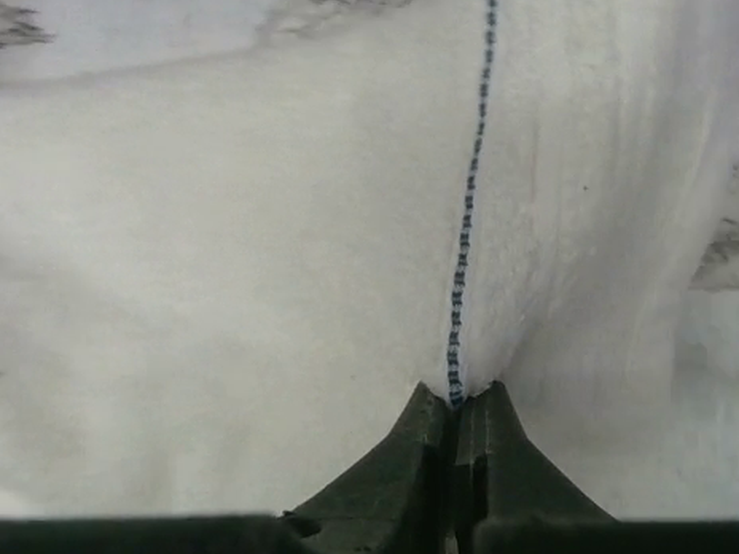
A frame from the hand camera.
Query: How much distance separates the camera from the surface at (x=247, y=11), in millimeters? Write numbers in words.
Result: Two hundred seventeen millimetres
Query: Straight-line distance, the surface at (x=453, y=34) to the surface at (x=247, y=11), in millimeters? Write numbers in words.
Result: Sixty-four millimetres
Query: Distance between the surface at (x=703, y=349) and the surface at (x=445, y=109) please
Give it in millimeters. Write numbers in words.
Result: Ninety-nine millimetres
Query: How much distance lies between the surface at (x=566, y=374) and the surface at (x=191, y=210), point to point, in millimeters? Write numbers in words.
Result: One hundred twenty-seven millimetres
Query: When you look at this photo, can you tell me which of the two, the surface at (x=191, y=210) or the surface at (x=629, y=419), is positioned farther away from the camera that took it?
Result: The surface at (x=191, y=210)
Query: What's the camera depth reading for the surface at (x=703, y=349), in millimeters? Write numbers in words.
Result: One hundred seventy-nine millimetres
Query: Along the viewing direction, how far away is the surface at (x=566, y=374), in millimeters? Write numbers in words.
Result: One hundred ninety millimetres
